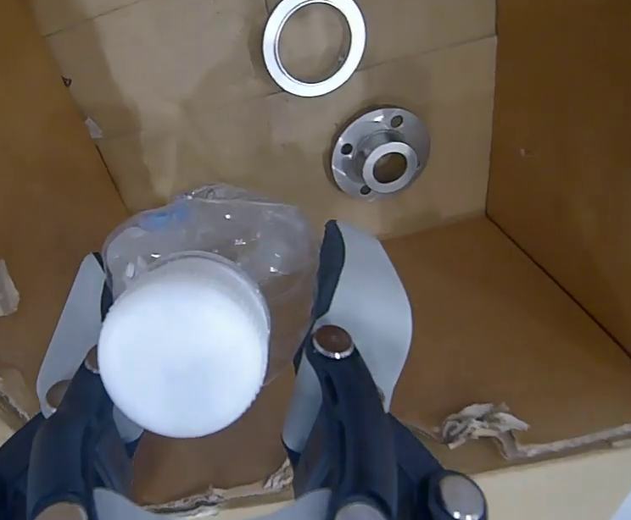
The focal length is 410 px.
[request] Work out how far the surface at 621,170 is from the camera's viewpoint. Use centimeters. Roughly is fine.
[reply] About 19 centimeters.
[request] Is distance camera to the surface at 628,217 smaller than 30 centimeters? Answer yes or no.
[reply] Yes.
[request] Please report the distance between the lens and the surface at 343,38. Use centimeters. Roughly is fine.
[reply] About 22 centimeters.
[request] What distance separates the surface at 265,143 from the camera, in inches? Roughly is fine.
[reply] About 9 inches.
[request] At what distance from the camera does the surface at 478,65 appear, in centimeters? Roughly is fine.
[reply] About 24 centimeters.
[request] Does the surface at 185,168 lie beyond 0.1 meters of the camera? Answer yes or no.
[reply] Yes.
